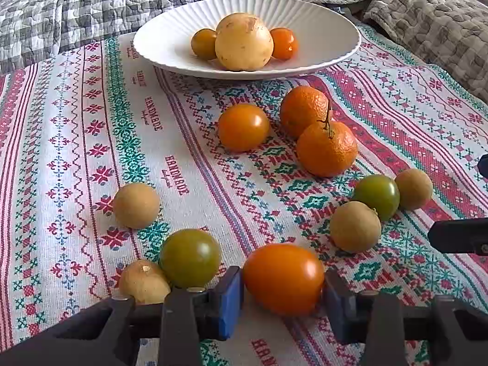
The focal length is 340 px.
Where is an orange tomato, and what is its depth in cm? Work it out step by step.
Location: (283, 278)
Edges: (275, 314), (290, 244)
Span in the image = sqrt((290 - 275)**2 + (314 - 244)**2) = 72 px
Physical span ~ 3.1 cm
Distance from the camera = focal length * physical span / span in the image = 340 * 3.1 / 72 = 14.6 cm
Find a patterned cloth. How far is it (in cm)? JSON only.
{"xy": [62, 140], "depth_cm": 22.7}
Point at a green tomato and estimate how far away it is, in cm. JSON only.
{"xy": [190, 258], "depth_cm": 15.3}
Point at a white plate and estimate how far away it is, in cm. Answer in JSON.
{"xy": [329, 34], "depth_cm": 31.8}
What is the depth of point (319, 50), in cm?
30.6
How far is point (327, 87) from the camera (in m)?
0.284
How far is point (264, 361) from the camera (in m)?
0.141
